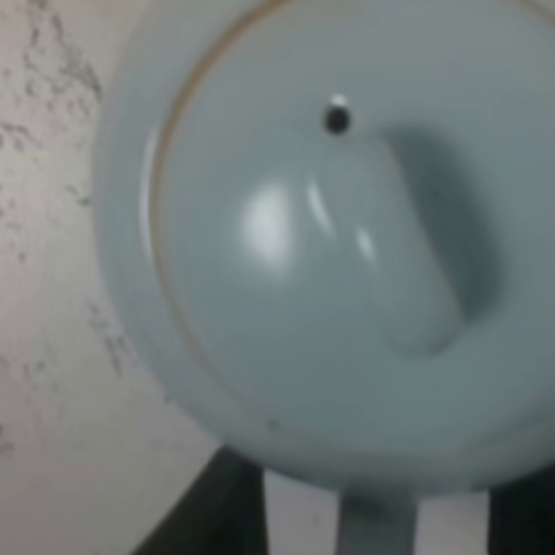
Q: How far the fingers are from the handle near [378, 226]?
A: 5.8 cm.
